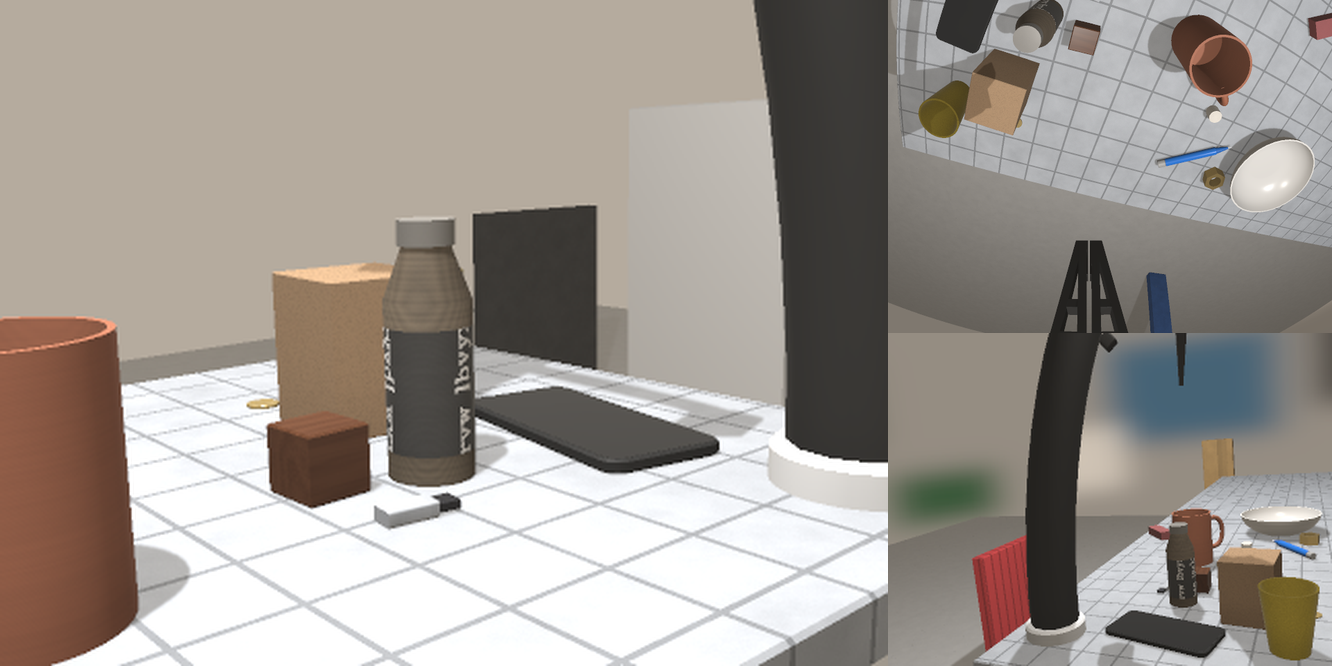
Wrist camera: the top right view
Query: Is the box seen at (1000, 91) positioned to the left or right of the gripper in this frame?
A. left B. right
Result: A.
Query: From the tips of the fingers, how far forward along the approach axis is the cube seen at (1084, 37)?
A. 32cm B. 19cm C. 11cm D. 53cm
Result: A.
Query: I want to know how far the box seen at (1000, 91) is from the camera.
A. 17cm B. 37cm
Result: B.
Query: Which side of the fingers is the mug seen at (1213, 58) on, and how far over?
A. 19cm to the right B. 19cm to the left
Result: A.
